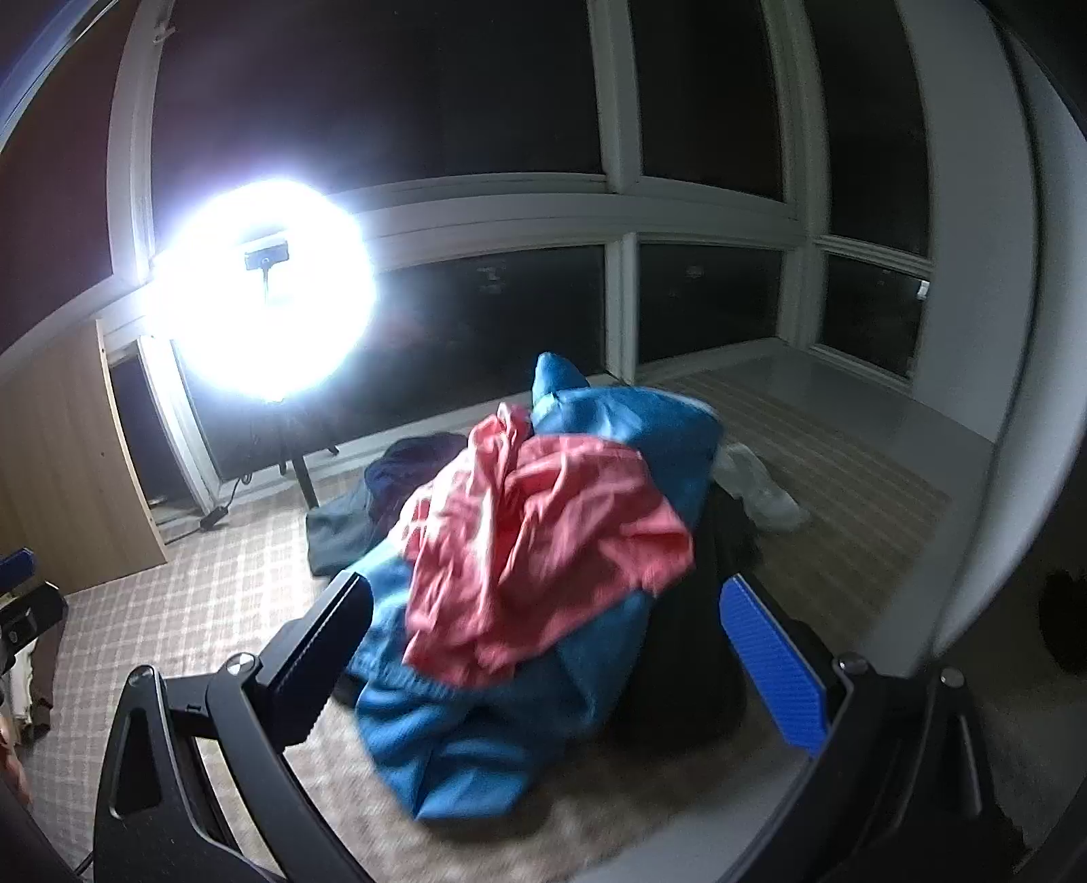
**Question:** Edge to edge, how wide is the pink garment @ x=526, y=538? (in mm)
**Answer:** Around 202 millimeters across.

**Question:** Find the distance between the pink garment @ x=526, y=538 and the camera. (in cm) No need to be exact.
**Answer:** Around 28 centimeters.

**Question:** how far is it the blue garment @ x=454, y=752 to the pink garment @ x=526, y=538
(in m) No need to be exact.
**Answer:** approx 0.17 meters

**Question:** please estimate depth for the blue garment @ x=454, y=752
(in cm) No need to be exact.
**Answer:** The blue garment @ x=454, y=752 sits about 24 centimeters away.

